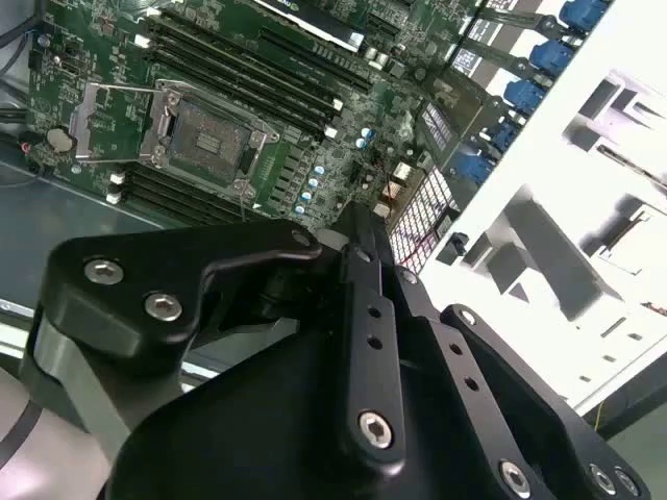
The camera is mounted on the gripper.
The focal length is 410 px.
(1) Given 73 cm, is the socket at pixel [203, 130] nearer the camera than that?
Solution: yes
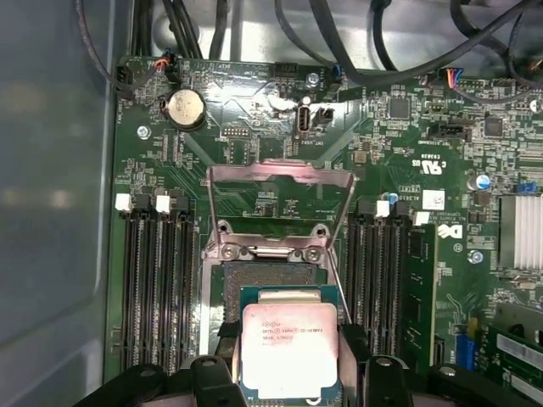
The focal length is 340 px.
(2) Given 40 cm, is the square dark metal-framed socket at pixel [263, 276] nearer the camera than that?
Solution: yes
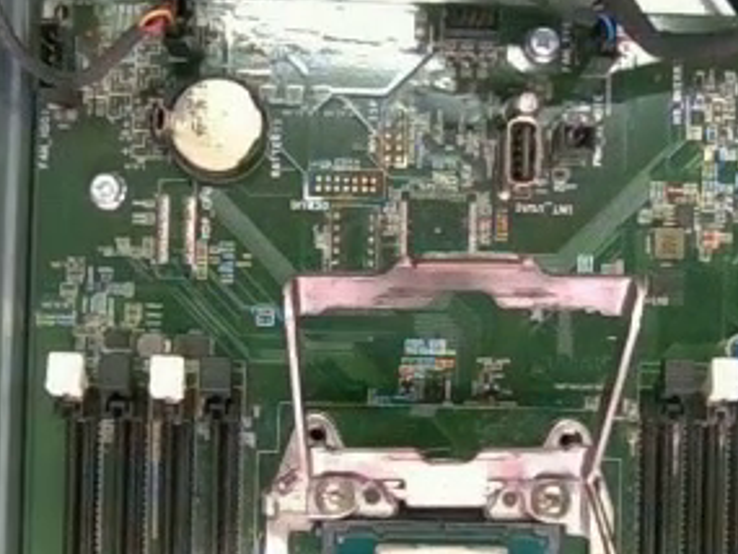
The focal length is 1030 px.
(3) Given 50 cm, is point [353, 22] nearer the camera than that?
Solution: yes
